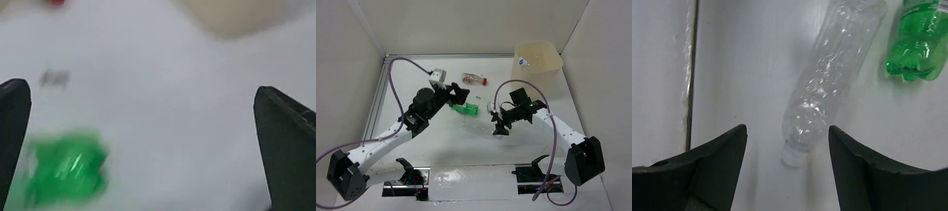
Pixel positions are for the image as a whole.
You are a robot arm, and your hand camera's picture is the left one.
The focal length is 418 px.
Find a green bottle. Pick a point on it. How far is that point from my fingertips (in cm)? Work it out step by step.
Where the fingertips would meet: at (139, 93), depth ~ 14.9 cm
Green bottle: at (62, 169), depth ~ 34.4 cm
Forward = object depth - fingertip depth = 34.4 - 14.9 = 19.5 cm
Right of the fingertips ~ -7.2 cm
Down from the fingertips ~ 8.5 cm
Distance = sqrt(forward**2 + right**2 + down**2) = sqrt(19.5**2 + (-7.2)**2 + 8.5**2) = 22.5 cm
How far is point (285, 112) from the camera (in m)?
0.113
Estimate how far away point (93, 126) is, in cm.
43.2
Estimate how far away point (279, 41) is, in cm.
61.8
